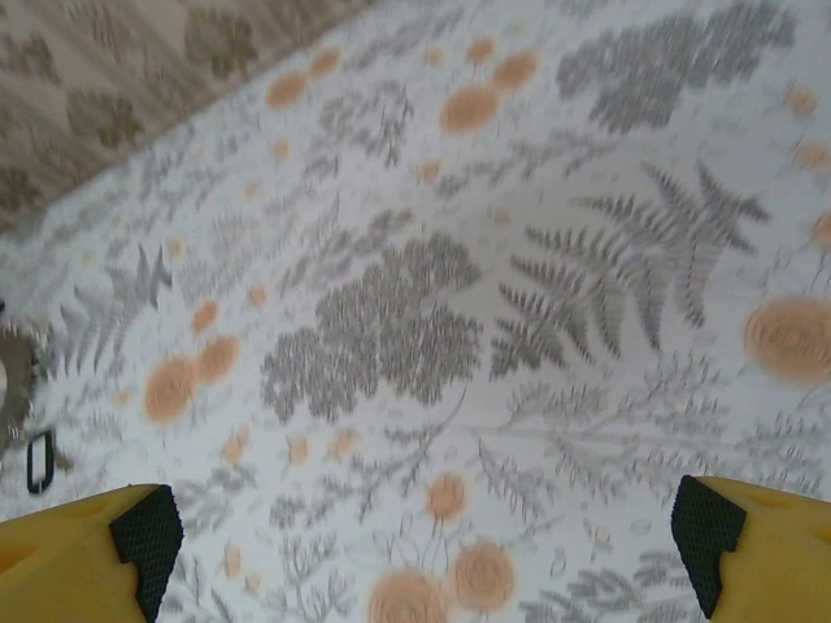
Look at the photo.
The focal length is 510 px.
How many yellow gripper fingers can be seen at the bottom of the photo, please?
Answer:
Two fingers
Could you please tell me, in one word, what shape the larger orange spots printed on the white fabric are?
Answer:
Round
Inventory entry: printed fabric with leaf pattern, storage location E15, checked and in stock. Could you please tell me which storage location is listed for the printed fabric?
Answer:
Location E15
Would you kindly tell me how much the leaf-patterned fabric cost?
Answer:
Can't tell its price
gripper to the spot near (39, 460): go left or go right?
Answer:
left
